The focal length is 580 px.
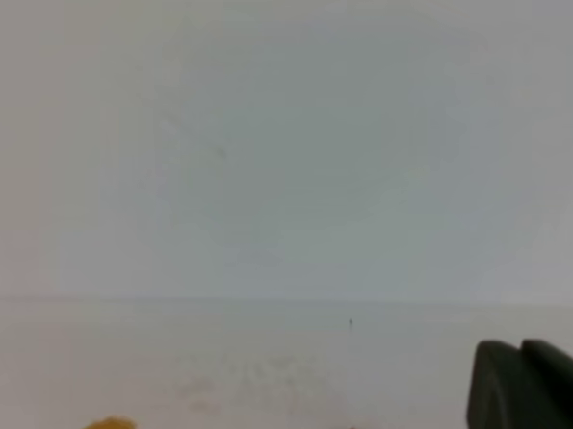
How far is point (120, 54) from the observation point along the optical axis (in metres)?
0.544

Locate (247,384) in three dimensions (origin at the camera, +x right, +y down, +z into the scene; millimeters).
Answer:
(-40, 171, 585)

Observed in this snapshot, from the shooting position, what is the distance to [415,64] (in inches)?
20.14

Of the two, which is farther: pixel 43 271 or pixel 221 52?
pixel 43 271

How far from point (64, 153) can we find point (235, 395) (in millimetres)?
306

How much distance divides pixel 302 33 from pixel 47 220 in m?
0.365

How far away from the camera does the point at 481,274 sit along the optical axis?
62.7 cm

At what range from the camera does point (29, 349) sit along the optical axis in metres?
0.648

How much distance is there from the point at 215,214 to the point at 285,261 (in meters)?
0.096

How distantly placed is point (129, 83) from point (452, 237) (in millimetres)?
354

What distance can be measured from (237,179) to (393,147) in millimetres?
160

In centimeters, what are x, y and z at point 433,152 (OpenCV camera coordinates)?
(13.8, -5.8, 55.6)

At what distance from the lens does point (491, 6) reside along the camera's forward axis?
1.568ft

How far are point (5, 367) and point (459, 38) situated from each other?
1.830 feet

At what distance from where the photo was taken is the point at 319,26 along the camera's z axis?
504 mm

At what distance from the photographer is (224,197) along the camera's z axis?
24.29 inches

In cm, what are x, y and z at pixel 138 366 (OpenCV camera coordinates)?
(-15.8, 16.2, 61.7)

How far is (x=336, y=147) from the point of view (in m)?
0.570

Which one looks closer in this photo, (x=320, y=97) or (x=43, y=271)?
(x=320, y=97)

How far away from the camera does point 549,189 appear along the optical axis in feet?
1.844

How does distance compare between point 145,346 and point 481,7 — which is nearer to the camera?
point 481,7
